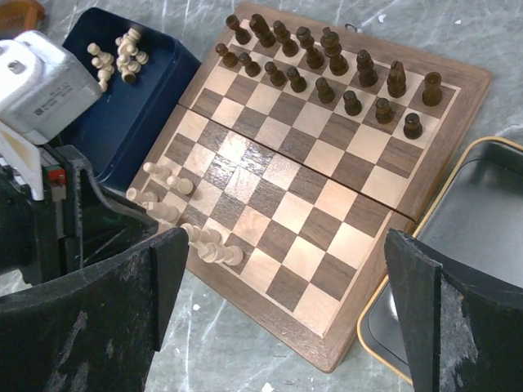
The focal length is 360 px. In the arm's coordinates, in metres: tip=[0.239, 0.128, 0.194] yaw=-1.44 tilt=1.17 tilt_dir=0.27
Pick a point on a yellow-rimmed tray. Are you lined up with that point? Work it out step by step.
Yellow-rimmed tray: at (518, 212)
Going straight down, the gripper lands at: (355, 267)
Error right in the picture ≈ 0.131 m
Error up in the picture ≈ 0.041 m
Picture right, in the arm's axes = (cos(yaw), sin(yaw)) = (cos(-1.44), sin(-1.44)) = (0.130, -0.991)
Picture up, in the arm's axes = (-sin(yaw), cos(yaw)) = (0.991, 0.130)
Move = error right × picture right + error up × picture up = 0.131 × (0.130, -0.991) + 0.041 × (0.991, 0.130) = (0.058, -0.124) m
New position = tip + move = (0.239, 0.128) + (0.058, -0.124) = (0.297, 0.004) m
Distance to move = √(0.058² + (-0.124)²) = 0.137 m
Lined up (within 0.02 m)? 0.137 ≥ 0.02, so no
